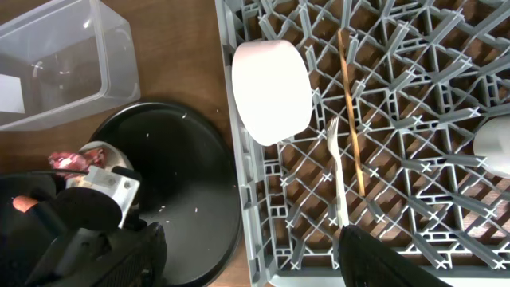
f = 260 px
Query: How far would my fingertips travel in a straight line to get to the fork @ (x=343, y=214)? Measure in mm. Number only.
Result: 309
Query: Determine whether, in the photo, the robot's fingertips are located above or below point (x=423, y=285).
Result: Above.
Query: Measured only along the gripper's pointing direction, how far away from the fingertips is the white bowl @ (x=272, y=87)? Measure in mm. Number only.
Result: 173
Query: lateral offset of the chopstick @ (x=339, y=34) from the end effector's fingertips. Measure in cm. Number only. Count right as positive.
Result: +12.5
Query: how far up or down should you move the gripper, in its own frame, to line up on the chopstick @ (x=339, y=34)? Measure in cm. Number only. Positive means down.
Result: -5.9
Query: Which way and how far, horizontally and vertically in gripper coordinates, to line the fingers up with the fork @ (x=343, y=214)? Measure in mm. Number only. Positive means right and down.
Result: [+127, +174]
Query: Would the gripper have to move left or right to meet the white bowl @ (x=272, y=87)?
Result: right
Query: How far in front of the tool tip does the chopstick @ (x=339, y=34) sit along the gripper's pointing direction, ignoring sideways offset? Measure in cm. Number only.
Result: 34.1
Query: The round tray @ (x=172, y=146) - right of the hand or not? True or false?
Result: False.
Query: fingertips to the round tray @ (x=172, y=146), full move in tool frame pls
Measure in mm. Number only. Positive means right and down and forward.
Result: [-151, +132, +359]
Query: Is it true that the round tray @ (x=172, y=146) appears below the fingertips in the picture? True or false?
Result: False.
